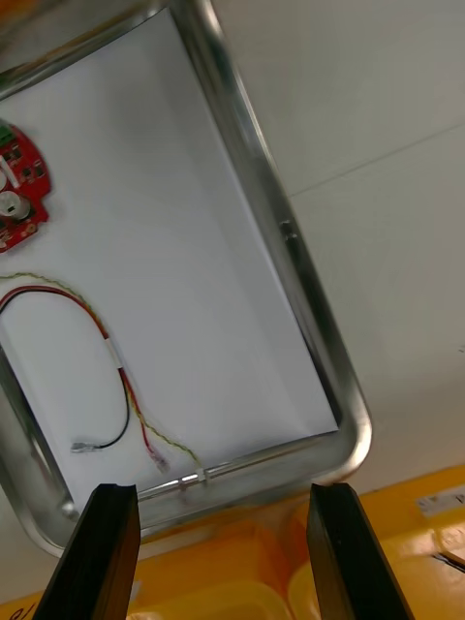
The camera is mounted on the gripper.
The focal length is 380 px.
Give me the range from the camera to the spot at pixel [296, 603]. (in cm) 22.2 cm.
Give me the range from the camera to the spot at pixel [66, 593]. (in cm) 7.4 cm.
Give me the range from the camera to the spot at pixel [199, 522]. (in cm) 26.2 cm.
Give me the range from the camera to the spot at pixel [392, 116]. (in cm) 24.2 cm.
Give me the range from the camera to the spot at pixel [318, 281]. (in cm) 22.7 cm.
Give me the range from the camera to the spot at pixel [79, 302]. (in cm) 27.6 cm.
